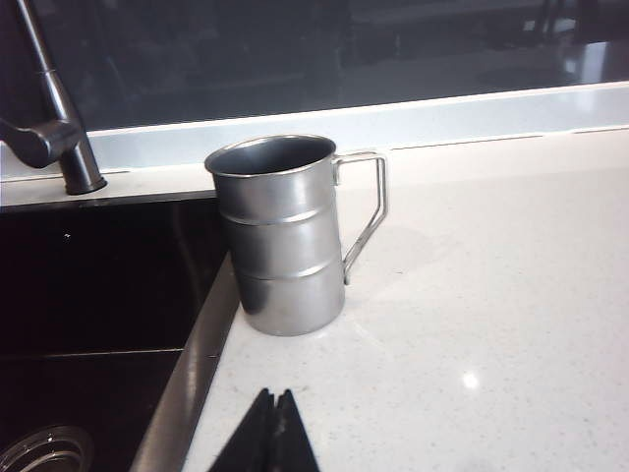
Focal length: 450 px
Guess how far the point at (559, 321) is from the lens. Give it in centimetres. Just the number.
26.3
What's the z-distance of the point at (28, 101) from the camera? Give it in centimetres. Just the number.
59.0
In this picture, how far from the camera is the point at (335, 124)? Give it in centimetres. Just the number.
56.9
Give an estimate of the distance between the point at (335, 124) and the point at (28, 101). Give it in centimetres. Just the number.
40.5
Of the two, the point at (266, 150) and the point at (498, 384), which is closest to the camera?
point at (498, 384)
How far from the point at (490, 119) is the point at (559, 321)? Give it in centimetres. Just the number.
36.0
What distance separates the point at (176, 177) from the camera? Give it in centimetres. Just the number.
56.2
